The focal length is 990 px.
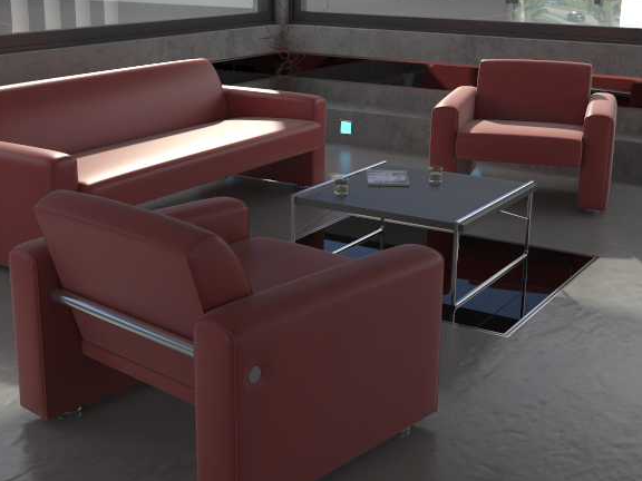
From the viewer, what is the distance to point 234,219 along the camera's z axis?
4.05 meters

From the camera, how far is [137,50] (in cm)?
756

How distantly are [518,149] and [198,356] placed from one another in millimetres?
4000

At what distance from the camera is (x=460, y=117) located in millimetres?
6625

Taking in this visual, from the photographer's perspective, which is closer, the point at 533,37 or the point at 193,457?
the point at 193,457

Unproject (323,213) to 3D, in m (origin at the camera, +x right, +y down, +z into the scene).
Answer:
(0.02, -0.18, 6.45)

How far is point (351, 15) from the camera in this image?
8906 mm

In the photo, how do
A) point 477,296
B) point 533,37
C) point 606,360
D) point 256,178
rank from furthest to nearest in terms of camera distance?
point 533,37 → point 256,178 → point 477,296 → point 606,360

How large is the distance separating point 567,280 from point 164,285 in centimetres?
286

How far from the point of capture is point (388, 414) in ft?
11.1

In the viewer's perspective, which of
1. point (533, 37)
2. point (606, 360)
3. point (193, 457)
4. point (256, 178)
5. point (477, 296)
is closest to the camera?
point (193, 457)

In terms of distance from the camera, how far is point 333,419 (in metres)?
3.14

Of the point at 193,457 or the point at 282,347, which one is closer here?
the point at 282,347

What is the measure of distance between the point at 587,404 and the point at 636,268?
181 cm

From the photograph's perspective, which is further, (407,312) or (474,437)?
(474,437)

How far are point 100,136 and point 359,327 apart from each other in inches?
135

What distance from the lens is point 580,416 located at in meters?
3.71

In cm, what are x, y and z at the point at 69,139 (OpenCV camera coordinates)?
(-150, -60, 589)

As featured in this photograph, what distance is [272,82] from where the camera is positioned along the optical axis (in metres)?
9.18

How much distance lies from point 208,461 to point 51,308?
0.91m

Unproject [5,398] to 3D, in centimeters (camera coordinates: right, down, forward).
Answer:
(-121, 61, 380)

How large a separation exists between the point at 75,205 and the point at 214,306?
635 mm

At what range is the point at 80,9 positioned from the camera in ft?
23.6
